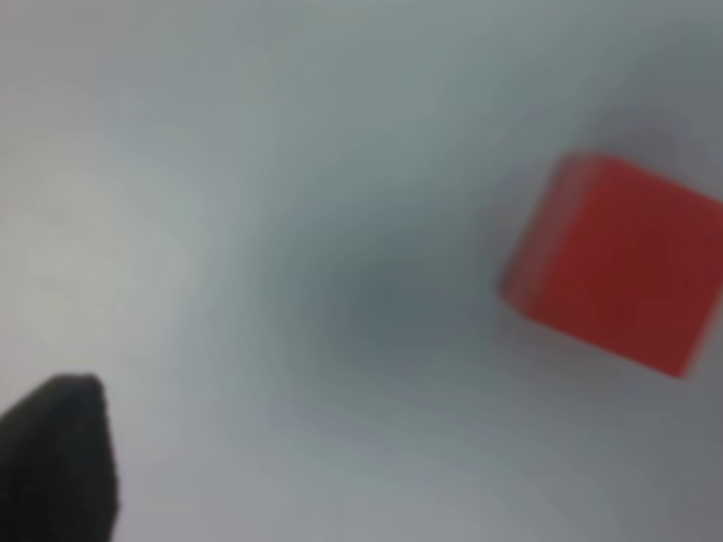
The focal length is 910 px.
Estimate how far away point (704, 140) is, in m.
0.257
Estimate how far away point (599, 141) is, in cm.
25.5
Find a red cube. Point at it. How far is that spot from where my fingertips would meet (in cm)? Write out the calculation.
Where the fingertips would meet: at (425, 417), depth ≈ 12.0 cm
Red cube: at (625, 261), depth ≈ 21.0 cm
Ahead = object depth − fingertip depth = 21.0 − 12.0 = 9.0 cm
Right of the fingertips ≈ 4.9 cm
Down from the fingertips ≈ -1.3 cm
Distance = √(ahead² + right² + down²) = √(9.0² + 4.9² + (-1.3)²) = 10.3 cm
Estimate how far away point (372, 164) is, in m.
0.251
